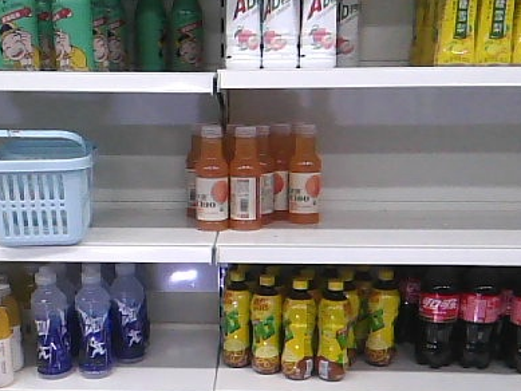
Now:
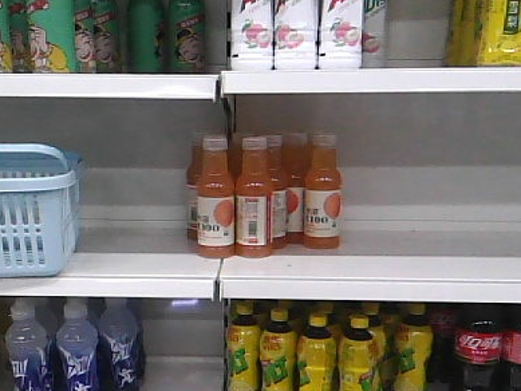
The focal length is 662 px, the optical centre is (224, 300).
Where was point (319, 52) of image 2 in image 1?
[300, 54]
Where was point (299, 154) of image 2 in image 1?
[284, 142]
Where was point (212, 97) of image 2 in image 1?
[209, 91]
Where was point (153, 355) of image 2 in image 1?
[156, 322]
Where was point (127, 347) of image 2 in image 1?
[135, 311]
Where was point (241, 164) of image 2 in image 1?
[234, 149]
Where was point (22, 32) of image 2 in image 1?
[48, 37]
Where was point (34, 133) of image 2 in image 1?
[55, 122]
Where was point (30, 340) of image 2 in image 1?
[51, 303]
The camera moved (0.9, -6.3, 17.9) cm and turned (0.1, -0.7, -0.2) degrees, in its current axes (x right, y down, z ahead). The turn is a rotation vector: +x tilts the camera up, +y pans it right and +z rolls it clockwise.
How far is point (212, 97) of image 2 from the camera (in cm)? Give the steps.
Same point in image 1: (209, 91)
Lens distortion: small
Without the rotation = (209, 91) rotated by (-0.1, 0.7, 0.2) degrees = (218, 92)
Shift in x = 218 − 212 = 6 px, too small to triangulate
Depth by eye ≈ 91.8 cm
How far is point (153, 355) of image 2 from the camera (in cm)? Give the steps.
Same point in image 1: (156, 322)
Lens distortion: small
Without the rotation = (156, 322) rotated by (-0.1, 0.7, 0.2) degrees = (164, 323)
Shift in y = 323 − 355 = -32 px
Pixels from centre = 323 − 300 = 23 px
Depth = (focal length × move down − pixels from centre × move ahead) ÷ shift = (662 × (-6.3) − 23 × 17.9) ÷ (-32) = (-4170.6 − 411.7) ÷ (-32) = -4582.3 ÷ (-32) = 143.2 cm
